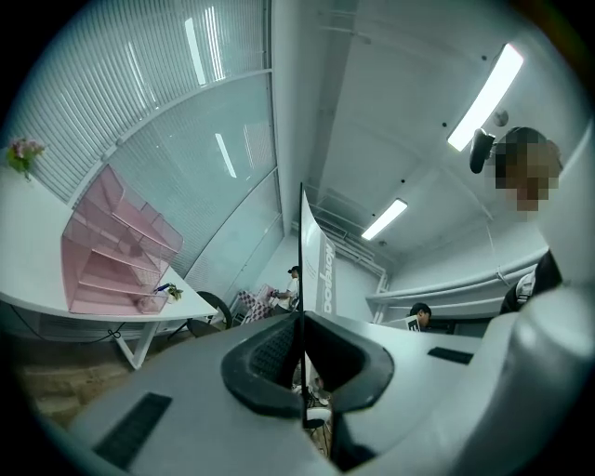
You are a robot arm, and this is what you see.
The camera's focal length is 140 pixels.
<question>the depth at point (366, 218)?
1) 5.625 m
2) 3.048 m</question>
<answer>2</answer>
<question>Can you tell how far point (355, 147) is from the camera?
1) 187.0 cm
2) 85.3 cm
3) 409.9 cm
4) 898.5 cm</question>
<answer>1</answer>
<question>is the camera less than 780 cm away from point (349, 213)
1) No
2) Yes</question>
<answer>2</answer>
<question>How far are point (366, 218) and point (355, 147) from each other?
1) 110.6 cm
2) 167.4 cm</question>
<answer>2</answer>
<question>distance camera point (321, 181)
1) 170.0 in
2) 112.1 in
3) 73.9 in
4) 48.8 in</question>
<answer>2</answer>
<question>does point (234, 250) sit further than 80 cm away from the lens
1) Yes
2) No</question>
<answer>1</answer>
